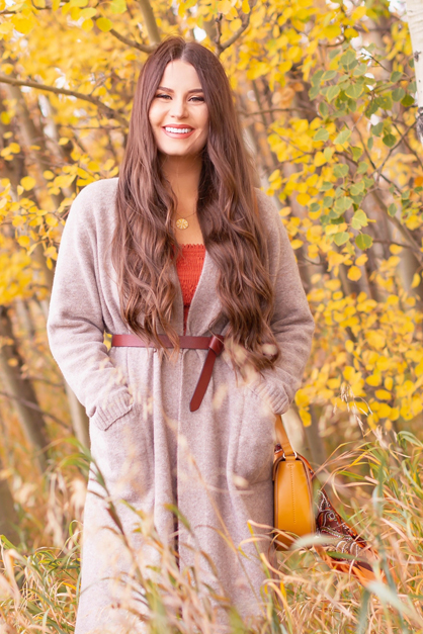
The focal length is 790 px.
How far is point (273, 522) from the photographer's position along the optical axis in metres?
2.05

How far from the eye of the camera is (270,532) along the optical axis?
2049 millimetres

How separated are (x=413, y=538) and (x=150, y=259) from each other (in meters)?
0.95

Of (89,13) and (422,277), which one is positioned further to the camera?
(422,277)

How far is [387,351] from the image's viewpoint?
3.61m

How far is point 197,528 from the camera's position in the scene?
1.96 m

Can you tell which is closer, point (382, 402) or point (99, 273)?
point (99, 273)

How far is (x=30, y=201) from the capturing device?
3012 mm

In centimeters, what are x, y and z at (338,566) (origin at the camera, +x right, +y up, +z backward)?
(31, -60, -188)

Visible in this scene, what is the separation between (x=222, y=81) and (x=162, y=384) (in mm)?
860

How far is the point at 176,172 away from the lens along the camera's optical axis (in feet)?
7.35

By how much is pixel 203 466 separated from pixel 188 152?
2.80ft

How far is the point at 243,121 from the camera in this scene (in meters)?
4.84

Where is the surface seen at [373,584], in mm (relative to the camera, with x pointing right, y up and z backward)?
(275, -455, -1320)

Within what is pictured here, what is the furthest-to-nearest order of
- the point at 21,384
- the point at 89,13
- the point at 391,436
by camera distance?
the point at 21,384
the point at 391,436
the point at 89,13

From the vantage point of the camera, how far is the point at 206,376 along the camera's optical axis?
2.03 m

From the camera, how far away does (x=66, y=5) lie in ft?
8.07

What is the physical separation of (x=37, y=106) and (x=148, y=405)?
329 centimetres

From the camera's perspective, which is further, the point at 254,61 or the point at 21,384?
the point at 21,384

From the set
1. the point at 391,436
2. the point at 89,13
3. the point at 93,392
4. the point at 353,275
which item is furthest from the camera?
the point at 391,436

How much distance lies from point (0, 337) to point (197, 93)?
278 cm

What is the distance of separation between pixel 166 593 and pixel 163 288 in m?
0.78

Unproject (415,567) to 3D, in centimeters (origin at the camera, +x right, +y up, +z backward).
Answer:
(54, -66, -206)
